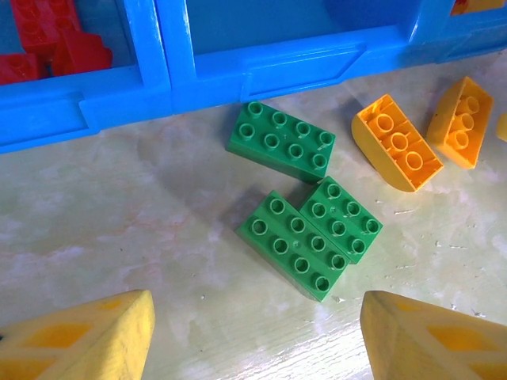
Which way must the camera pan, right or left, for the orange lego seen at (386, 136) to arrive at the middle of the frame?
right
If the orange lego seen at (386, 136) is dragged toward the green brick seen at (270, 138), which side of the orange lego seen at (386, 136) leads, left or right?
left
